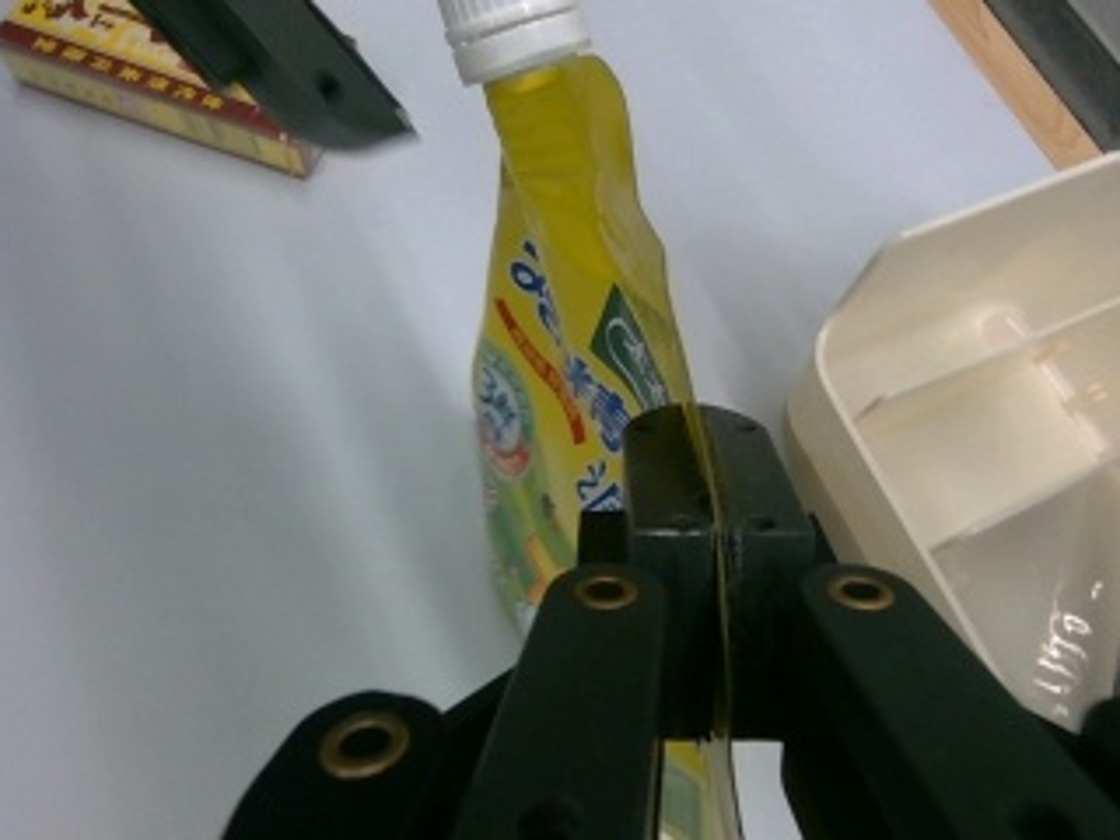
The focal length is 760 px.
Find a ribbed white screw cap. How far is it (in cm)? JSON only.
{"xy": [509, 36], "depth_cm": 9.0}
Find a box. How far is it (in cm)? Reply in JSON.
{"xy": [82, 47], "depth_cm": 28.9}
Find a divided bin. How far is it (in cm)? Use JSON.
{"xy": [1072, 323], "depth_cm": 27.0}
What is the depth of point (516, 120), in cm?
9.9
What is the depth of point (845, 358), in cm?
30.6
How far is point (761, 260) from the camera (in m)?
0.332
